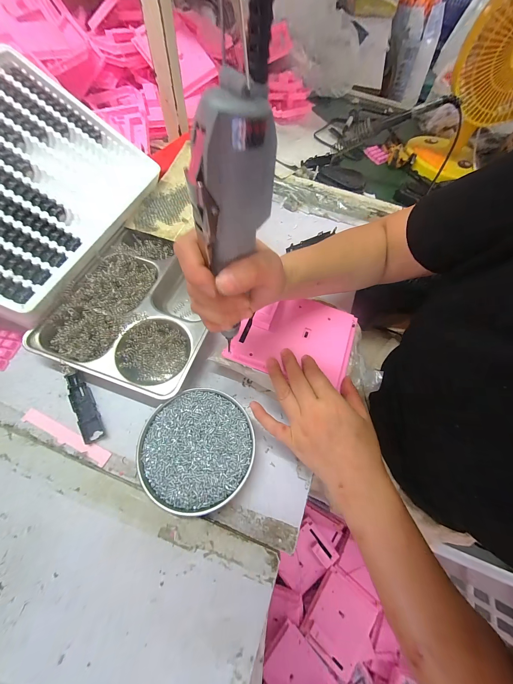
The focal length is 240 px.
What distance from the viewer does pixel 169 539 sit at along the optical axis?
10.12 inches

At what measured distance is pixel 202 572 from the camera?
248mm

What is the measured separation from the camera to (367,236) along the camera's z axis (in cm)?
31.1

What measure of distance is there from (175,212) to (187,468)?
0.42m

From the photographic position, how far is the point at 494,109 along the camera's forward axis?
50.1 centimetres

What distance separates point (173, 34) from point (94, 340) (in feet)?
1.82

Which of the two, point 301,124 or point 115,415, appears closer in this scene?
point 115,415

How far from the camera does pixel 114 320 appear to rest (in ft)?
1.09

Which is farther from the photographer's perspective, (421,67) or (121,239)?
(421,67)

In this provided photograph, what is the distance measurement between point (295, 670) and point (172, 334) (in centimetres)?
82.4

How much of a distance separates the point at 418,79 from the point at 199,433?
2266 mm

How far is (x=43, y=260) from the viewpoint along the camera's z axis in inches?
12.80

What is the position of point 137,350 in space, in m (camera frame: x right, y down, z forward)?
(-0.166, 0.011, 0.331)

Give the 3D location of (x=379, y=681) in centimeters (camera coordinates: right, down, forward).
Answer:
(29.6, 81.8, 57.4)

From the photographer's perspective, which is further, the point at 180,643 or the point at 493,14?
the point at 493,14

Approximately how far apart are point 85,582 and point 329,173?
0.81 metres

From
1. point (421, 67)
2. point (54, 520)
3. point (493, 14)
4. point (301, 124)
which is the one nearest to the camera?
point (54, 520)

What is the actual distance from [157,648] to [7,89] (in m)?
0.72

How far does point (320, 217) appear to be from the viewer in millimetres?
514

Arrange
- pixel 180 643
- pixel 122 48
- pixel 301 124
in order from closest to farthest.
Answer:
pixel 180 643 < pixel 122 48 < pixel 301 124

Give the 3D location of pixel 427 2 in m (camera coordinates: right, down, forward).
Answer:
(0.856, -1.696, 1.189)

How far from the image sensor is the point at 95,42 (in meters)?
0.56

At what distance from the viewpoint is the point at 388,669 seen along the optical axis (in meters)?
0.59
